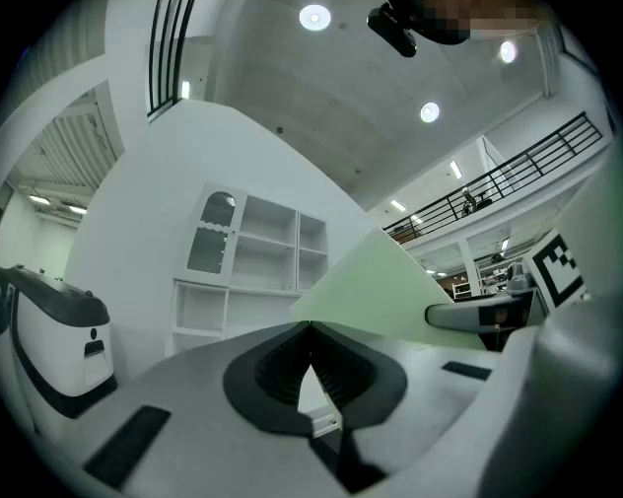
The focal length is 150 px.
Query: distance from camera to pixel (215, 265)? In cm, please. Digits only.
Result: 71.4
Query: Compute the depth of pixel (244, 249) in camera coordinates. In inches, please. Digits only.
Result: 40.7
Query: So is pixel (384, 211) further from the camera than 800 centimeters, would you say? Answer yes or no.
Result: no
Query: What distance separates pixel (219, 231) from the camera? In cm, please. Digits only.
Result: 77.8
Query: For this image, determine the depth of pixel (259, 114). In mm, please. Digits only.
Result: 3323
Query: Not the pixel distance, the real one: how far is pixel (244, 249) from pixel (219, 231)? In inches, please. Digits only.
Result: 11.0
